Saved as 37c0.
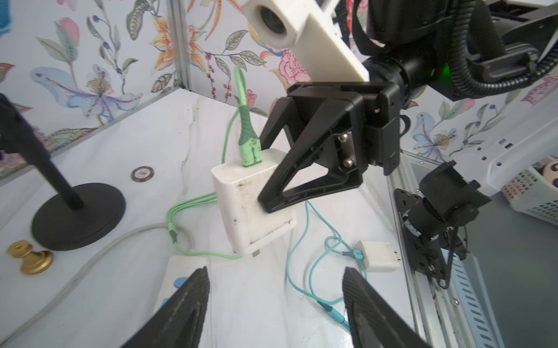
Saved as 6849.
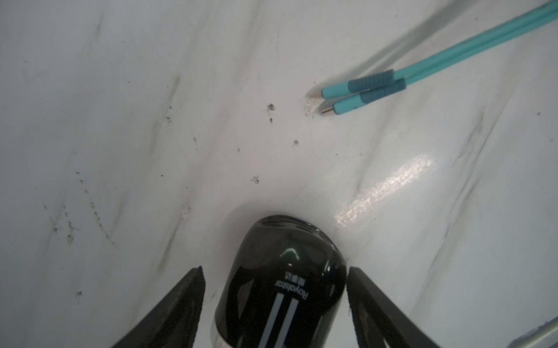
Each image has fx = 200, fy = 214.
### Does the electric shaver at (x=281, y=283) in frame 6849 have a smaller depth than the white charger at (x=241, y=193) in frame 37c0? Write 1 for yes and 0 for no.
1

